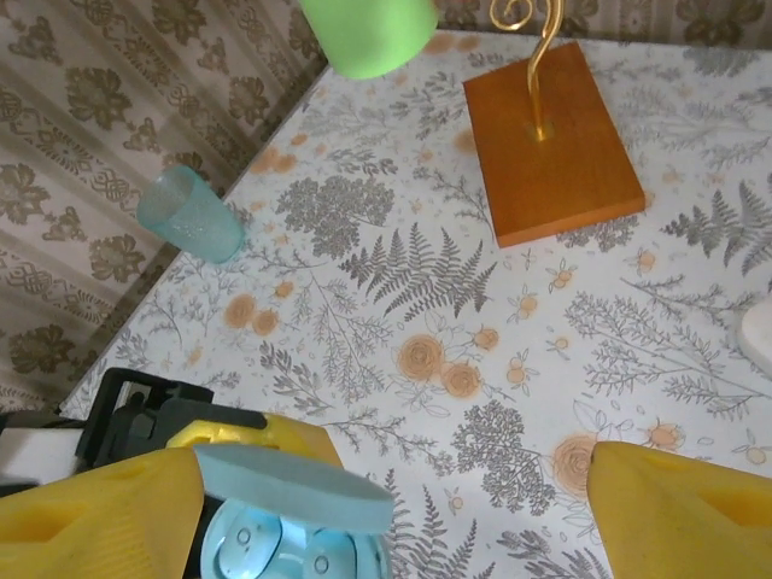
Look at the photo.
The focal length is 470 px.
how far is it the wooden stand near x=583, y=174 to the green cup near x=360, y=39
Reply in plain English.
Around 21.9 cm.
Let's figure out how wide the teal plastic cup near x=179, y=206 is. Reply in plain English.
6.8 cm wide.
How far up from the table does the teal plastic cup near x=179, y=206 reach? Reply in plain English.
It stands 10.0 cm high.
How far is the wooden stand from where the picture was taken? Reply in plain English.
About 40.1 cm from the camera.
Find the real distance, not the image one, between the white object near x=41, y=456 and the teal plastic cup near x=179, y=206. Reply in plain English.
Around 39.7 cm, point to point.
